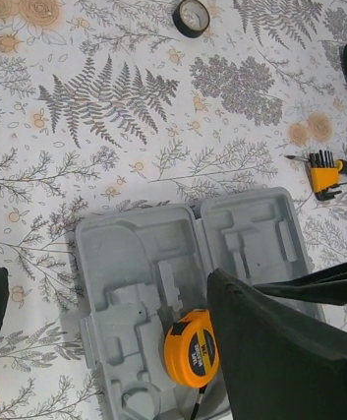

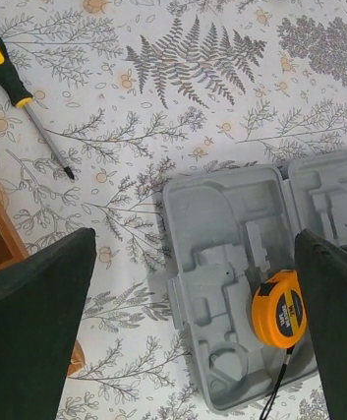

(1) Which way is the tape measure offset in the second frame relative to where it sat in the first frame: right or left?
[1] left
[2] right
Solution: [2] right
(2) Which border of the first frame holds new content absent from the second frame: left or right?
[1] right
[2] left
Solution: [1] right
